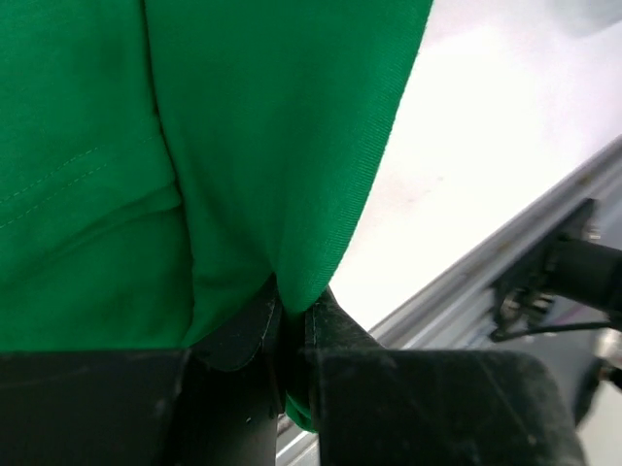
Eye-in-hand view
**Question:** Let me check the distance from pixel x=93, y=258 to the green fabric at x=272, y=146.
**Answer:** approx. 82 mm

**Question:** Let me check the distance from pixel x=129, y=316 to pixel x=66, y=157.
**Answer:** approx. 66 mm

**Question:** Let me check the distance from pixel x=342, y=152 to pixel x=109, y=83.
**Answer:** approx. 92 mm

**Question:** Let me check the distance from pixel x=339, y=283 to pixel x=477, y=111.
**Answer:** approx. 153 mm

**Question:** From the camera, how far is pixel x=339, y=283?
**Answer:** approx. 225 mm

**Question:** I want to know how far the green fabric at x=272, y=146 is from the camera.
**Answer:** approx. 116 mm

